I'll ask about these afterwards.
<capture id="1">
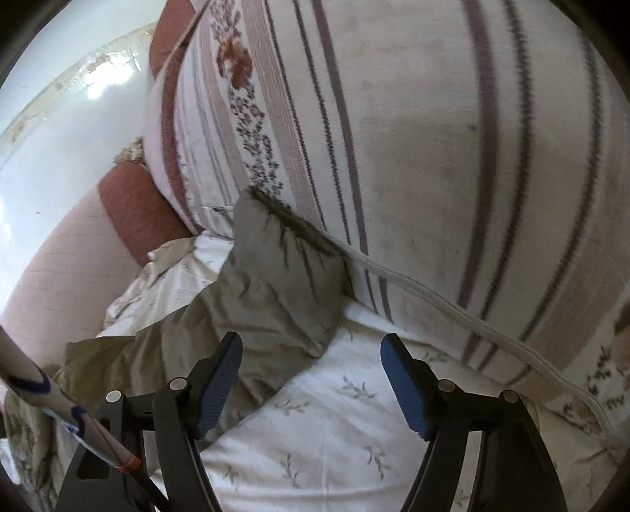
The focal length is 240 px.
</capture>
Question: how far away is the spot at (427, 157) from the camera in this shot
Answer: The depth is 9.9 cm.

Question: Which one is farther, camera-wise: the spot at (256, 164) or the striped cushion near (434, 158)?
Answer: The spot at (256, 164) is the more distant one.

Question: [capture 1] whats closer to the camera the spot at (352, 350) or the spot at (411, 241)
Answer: The spot at (411, 241), by the look of it.

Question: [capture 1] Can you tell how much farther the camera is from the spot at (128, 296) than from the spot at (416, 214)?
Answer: That's about 20.8 cm.

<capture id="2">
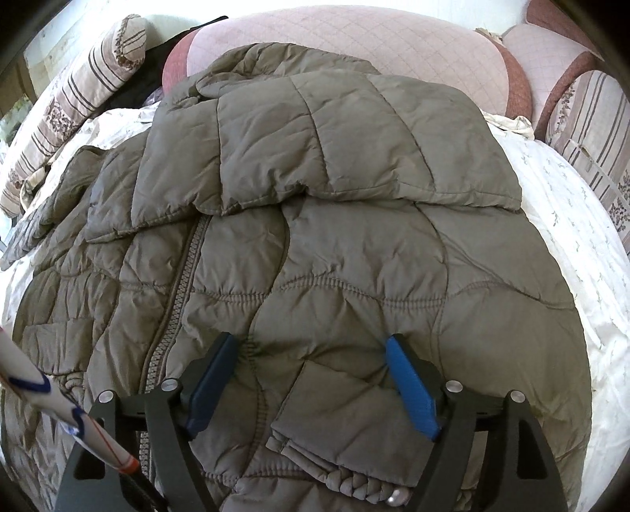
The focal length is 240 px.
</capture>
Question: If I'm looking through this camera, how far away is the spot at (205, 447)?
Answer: 7.8 cm, roughly.

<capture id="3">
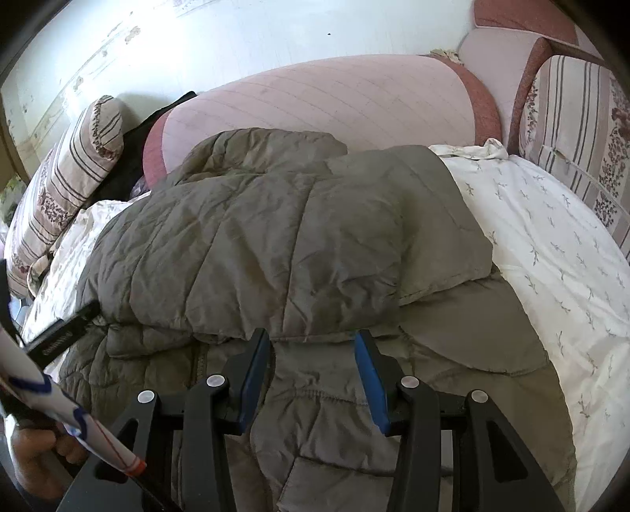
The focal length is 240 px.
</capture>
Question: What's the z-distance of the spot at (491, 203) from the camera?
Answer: Somewhere near 25.2 cm.

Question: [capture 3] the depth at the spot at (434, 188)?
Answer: Close to 19.4 cm.

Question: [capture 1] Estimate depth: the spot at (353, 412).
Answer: It's about 15.6 cm away.

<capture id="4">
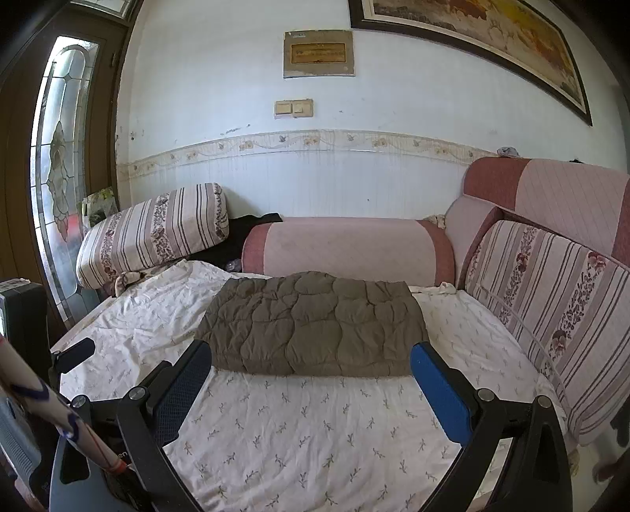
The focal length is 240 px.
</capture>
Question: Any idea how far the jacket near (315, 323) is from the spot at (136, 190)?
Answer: Somewhere around 133.2 cm.

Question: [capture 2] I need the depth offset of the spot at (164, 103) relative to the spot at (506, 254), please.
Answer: 10.8 cm more distance.

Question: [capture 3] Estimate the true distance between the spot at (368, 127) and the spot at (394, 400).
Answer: They're about 41.3 cm apart.

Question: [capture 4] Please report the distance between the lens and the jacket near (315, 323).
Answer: It's 50.4 cm away.

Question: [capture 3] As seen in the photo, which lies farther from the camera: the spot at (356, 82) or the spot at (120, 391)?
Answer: Farther: the spot at (356, 82)

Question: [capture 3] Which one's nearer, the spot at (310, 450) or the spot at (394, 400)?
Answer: I'd say the spot at (394, 400).

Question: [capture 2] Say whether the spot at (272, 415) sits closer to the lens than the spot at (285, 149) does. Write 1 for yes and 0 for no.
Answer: 1

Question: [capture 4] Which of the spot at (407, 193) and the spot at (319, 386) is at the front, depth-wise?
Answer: Should be the spot at (319, 386).

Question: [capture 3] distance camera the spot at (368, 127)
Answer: I'd say 35.4 cm.

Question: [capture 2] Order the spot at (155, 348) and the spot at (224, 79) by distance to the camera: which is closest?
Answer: I'd say the spot at (155, 348).

